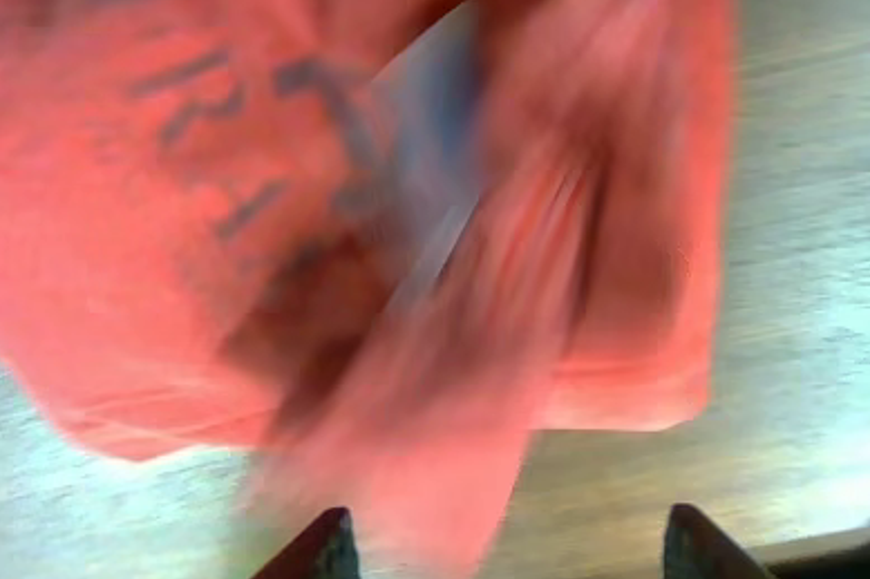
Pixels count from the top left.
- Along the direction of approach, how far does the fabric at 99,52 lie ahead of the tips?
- 13.9 cm ahead.
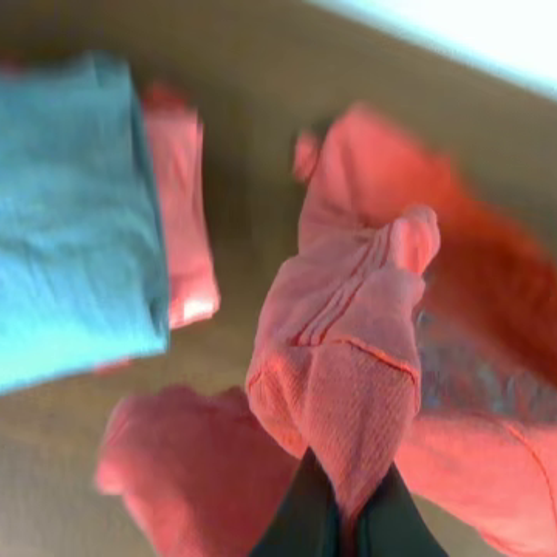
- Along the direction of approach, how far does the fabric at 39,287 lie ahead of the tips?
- 21.9 cm ahead.
